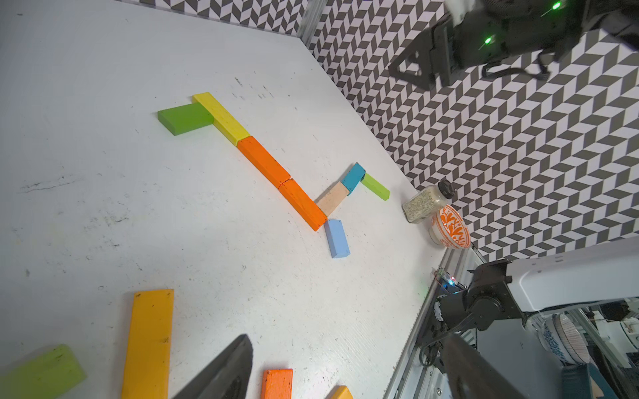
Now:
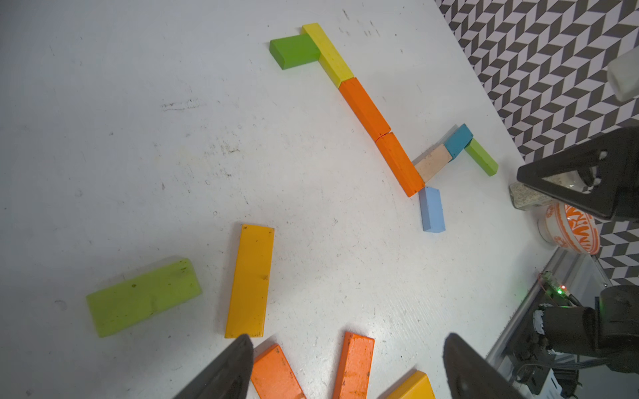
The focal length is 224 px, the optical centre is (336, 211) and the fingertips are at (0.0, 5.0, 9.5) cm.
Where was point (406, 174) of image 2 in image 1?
[309, 212]
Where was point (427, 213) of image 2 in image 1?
[332, 242]
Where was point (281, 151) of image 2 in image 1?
[178, 212]
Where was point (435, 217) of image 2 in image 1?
[340, 244]
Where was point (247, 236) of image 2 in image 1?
[141, 303]
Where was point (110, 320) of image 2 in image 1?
out of view
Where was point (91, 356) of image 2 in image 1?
out of view
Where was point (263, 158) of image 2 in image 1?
[157, 221]
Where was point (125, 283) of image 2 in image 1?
out of view
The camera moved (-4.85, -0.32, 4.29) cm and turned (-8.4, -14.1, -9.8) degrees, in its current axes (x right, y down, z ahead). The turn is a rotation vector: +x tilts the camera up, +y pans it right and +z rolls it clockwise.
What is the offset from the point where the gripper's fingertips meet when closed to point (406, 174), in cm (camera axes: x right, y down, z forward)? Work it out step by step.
Same point in image 1: (309, 212)
Lens distortion: small
With the camera's turn undone = (309, 212) rotated by (8.4, 14.1, 9.8) degrees = (367, 179)
Parallax in x = 367 - 406 = -39 px
Pixels from centre = 367 - 336 = 31 px
Depth = (focal length * move right - pixels from centre * move ahead) / parallax = (224 * (-4.85) - 31 * 4.29) / (-39) = (-1086.4 - 132.99) / (-39) = -1219.39 / (-39) = 31.3 cm
Right of the camera: about 9.8 cm
Down from the camera: about -4.9 cm
Offset = (right, down, depth) - fingertips = (9.8, -4.9, 31.3) - (0.0, 5.0, 9.5) = (9.8, -9.9, 21.8) cm
Between the fingers? no
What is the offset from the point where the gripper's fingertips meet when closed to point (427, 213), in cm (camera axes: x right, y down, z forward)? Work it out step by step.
Same point in image 1: (332, 242)
Lens distortion: small
With the camera's turn undone = (332, 242) rotated by (8.4, 14.1, 9.8) degrees = (385, 213)
Parallax in x = 385 - 427 = -42 px
Pixels from centre = 385 - 336 = 49 px
Depth = (focal length * move right - pixels from centre * move ahead) / parallax = (224 * (-4.85) - 49 * 4.29) / (-42) = (-1086.4 - 210.21) / (-42) = -1296.61 / (-42) = 30.9 cm
Right of the camera = (x - centre x) * depth / focal length = (427 - 336) * 30.9 / 224 = 12.6 cm
Down from the camera = (y - centre y) * depth / focal length = (213 - 211) * 30.9 / 224 = 0.3 cm
Offset = (right, down, depth) - fingertips = (12.6, 0.3, 30.9) - (0.0, 5.0, 9.5) = (12.6, -4.7, 21.4) cm
Between the fingers? no
